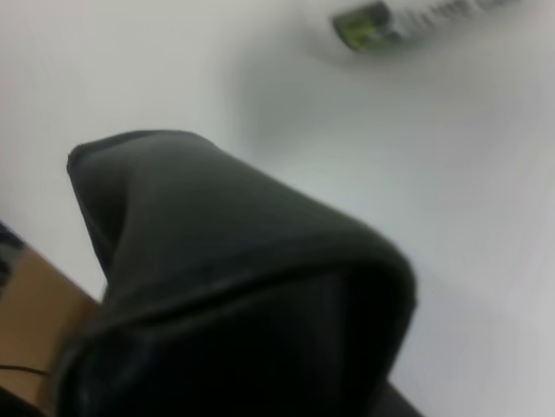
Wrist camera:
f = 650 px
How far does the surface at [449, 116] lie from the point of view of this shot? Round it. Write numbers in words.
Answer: Thirty-three centimetres
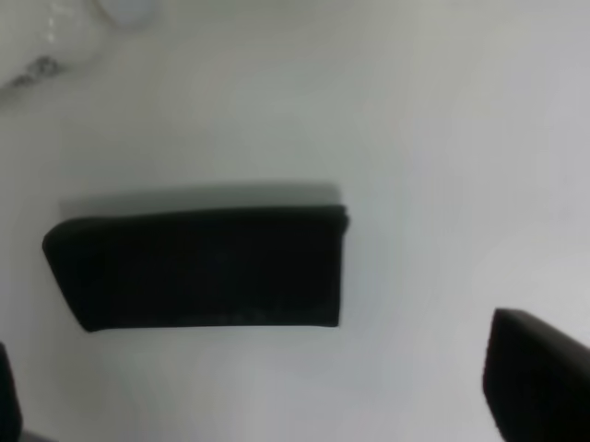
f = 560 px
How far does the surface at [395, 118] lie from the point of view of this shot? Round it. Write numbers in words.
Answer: Thirty-three centimetres
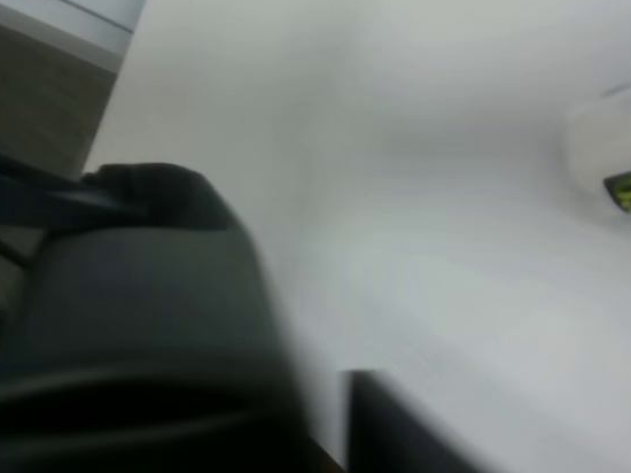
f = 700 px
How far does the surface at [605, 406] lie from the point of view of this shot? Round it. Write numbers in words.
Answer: Thirty-five centimetres
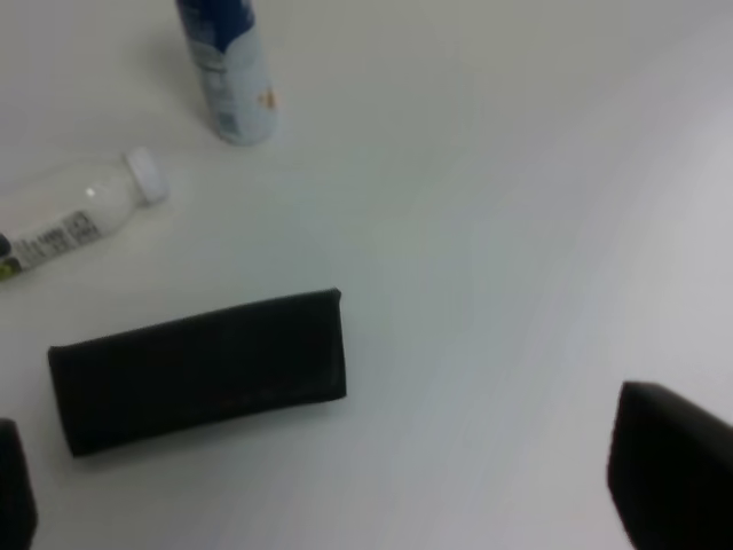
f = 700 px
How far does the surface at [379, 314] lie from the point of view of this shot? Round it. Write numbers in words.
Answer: Forty-eight centimetres
